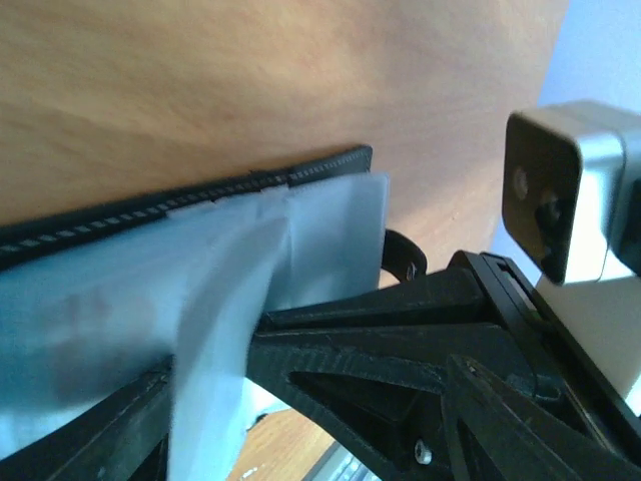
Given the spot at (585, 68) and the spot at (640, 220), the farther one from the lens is the spot at (585, 68).
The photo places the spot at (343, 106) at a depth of 14.2 cm.
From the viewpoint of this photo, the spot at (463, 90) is 25.3 cm away.
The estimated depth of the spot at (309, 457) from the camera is 23.3 cm.
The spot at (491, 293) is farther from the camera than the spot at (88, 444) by 7.5 cm.
